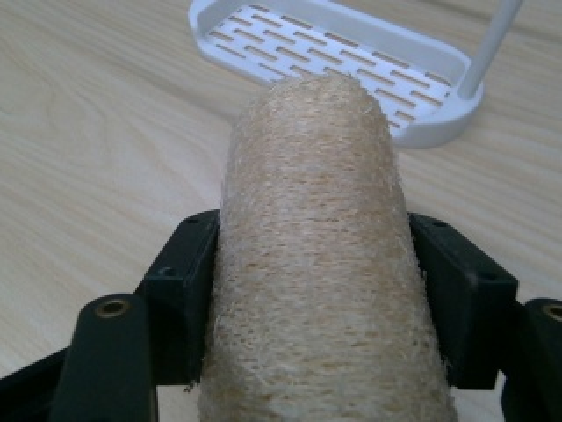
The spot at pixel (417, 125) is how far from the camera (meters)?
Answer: 0.172
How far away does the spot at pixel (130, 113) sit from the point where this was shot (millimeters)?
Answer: 196
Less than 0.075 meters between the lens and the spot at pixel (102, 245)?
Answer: No
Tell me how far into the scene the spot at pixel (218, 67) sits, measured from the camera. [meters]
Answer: 0.214
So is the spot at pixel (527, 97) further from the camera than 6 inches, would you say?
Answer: Yes
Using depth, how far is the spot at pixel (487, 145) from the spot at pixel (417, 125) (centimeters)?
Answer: 4.0
